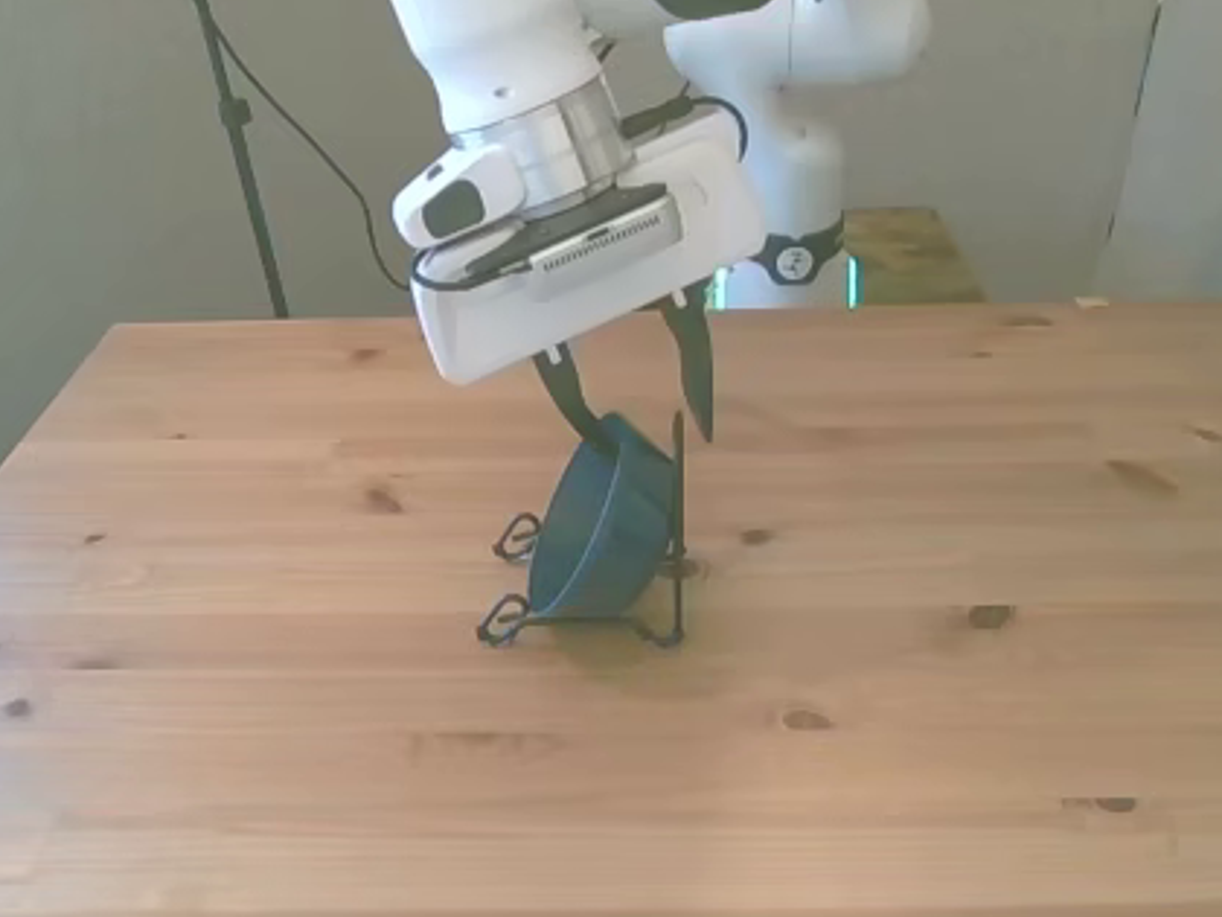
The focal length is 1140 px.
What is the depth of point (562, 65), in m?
0.56
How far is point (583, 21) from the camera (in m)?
0.61
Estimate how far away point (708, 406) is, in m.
0.67
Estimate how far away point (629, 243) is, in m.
0.62
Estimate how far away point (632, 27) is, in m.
0.61
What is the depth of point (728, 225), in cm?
63.2
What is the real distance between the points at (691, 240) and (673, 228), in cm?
1.2
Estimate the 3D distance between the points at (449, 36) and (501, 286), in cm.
13.2
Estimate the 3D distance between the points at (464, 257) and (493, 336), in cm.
4.9
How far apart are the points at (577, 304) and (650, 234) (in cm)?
5.5
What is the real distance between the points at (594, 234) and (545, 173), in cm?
5.7
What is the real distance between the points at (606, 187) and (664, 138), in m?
0.05
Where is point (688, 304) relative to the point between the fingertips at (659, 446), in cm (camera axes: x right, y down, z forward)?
1.5, -8.3, -3.8
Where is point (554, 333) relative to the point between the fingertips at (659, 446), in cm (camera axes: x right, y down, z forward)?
-6.0, -6.5, -5.9
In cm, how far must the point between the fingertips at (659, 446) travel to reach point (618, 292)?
10.8
